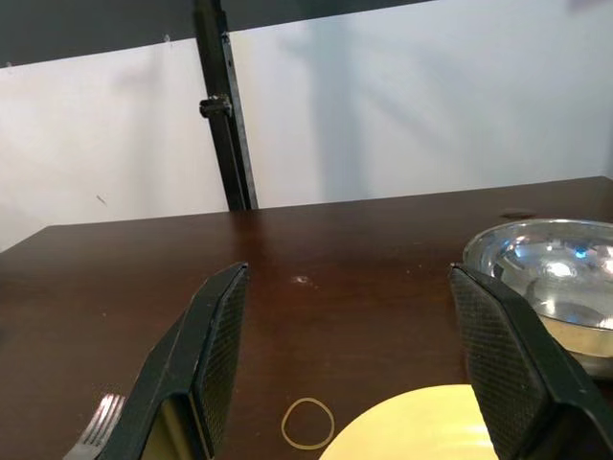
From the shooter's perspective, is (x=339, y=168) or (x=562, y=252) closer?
(x=562, y=252)

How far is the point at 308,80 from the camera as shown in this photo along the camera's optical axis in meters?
0.744

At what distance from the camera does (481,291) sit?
0.091m

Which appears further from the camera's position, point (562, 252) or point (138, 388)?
point (562, 252)

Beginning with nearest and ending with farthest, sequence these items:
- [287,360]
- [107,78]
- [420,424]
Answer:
[420,424]
[287,360]
[107,78]

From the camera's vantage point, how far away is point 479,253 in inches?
13.17

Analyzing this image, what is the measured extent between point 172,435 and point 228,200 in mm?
715

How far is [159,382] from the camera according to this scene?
67mm

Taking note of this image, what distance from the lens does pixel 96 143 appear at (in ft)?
2.761

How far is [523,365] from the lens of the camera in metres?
0.071

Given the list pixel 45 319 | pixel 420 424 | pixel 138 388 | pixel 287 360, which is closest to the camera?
pixel 138 388

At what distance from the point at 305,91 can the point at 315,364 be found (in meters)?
0.574

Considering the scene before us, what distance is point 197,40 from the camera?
67.5cm

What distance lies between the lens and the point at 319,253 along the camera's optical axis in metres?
0.498

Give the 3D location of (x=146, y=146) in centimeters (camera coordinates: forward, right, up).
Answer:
(82.7, -34.2, 16.7)

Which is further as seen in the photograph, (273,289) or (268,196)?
(268,196)

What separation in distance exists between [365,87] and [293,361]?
0.571 metres

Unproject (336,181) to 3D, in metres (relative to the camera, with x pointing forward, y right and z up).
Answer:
(0.817, 0.063, 0.090)

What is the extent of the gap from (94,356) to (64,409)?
0.062 m

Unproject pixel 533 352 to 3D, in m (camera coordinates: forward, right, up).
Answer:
(0.071, 0.042, -0.024)

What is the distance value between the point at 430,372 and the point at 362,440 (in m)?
0.086

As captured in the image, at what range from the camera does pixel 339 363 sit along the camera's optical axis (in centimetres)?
31.4
